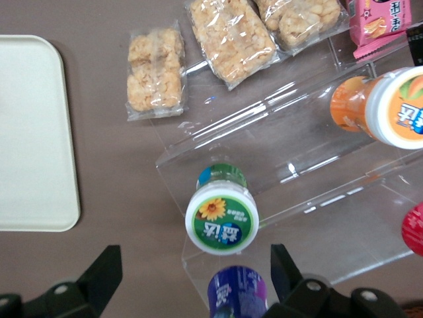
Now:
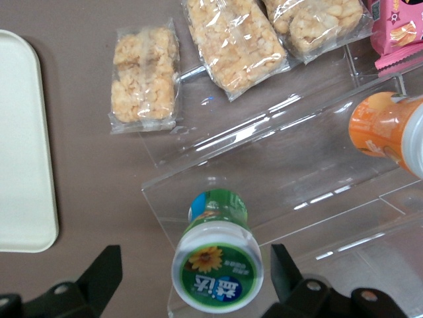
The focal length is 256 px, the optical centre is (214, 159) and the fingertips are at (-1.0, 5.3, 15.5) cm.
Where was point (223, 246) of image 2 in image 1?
[226, 198]
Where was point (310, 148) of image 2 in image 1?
[298, 126]
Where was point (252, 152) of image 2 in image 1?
[250, 132]
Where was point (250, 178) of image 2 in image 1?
[248, 154]
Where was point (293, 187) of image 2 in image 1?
[285, 160]
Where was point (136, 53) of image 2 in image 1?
[147, 51]
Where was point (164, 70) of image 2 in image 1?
[172, 65]
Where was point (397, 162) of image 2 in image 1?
[365, 131]
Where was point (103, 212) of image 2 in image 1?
[120, 194]
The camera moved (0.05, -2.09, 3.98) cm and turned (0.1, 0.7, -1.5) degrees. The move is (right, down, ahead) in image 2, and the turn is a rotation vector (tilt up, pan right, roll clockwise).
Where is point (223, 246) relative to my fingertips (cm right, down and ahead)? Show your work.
Match in image 1: (226, 198)
Lens distortion: small
Without the rotation = (226, 198) rotated by (-0.1, -0.7, 1.5) degrees = (222, 199)
Disparity in y = 199 - 246 = -47 px
Pixels from centre = 199 - 159 = 40 px
Depth = (focal length × move down - pixels from centre × move ahead) / disparity = (256 × (-2.09) - 40 × 3.98) / (-47) = (-535.04 - 159.2) / (-47) = -694.24 / (-47) = 14.8 cm
Right of the camera = (x - centre x) × depth / focal length = (223 - 214) × 14.8 / 256 = 0.5 cm
Down from the camera = (y - centre y) × depth / focal length = (246 - 159) × 14.8 / 256 = 5.0 cm
From the fingertips = (right, down, depth) - fingertips = (0.5, 5.0, 14.8) - (-1.0, 5.3, 15.5) = (1.5, -0.3, -0.7) cm
Between the fingers? yes
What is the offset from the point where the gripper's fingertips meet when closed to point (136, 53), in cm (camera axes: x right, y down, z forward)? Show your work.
Match in image 1: (147, 51)
Lens distortion: small
Without the rotation = (147, 51) rotated by (-0.1, -0.7, 1.5) degrees = (147, 49)
Disparity in x = 147 - 136 = 11 px
Pixels from centre = 147 - 214 = -67 px
Depth = (focal length × move right - pixels from centre × move ahead) / disparity = (256 × 0.05 - (-67) × 3.98) / 11 = (12.8 - (-266.66)) / 11 = 279.46 / 11 = 25.4 cm
Right of the camera = (x - centre x) × depth / focal length = (136 - 214) × 25.4 / 256 = -7.7 cm
Down from the camera = (y - centre y) × depth / focal length = (53 - 159) × 25.4 / 256 = -10.5 cm
From the fingertips = (right, down, depth) - fingertips = (-7.7, -10.5, 25.4) - (-1.0, 5.3, 15.5) = (-6.7, -15.8, 9.9) cm
Between the fingers? no
